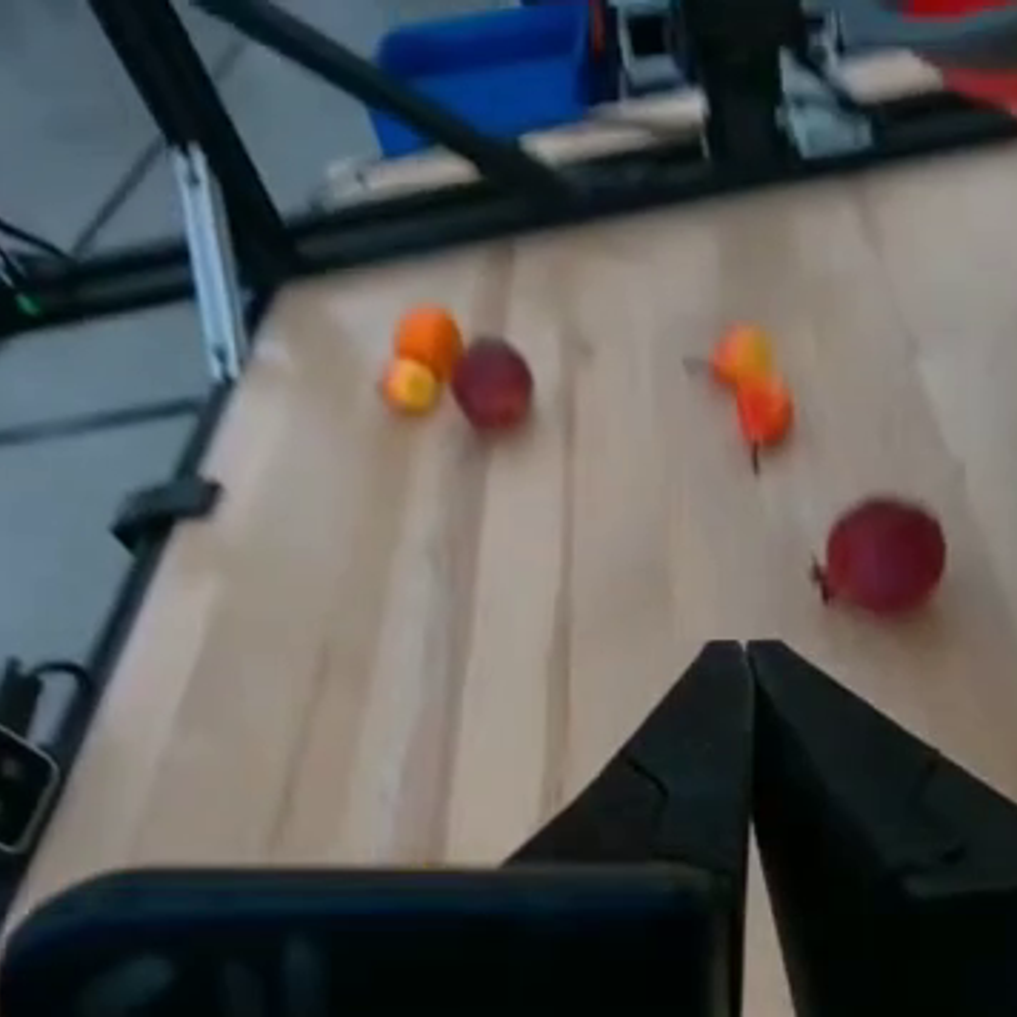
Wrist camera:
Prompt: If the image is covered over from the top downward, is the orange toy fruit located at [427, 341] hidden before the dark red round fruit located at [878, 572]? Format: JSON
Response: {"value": "yes"}

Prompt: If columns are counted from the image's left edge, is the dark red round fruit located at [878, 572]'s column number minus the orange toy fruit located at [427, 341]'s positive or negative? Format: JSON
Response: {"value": "positive"}

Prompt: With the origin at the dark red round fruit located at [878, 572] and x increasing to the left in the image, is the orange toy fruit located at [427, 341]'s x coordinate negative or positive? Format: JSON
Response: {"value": "positive"}

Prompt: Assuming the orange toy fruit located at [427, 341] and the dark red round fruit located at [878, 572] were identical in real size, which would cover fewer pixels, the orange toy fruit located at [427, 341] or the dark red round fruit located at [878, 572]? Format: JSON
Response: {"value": "the orange toy fruit"}

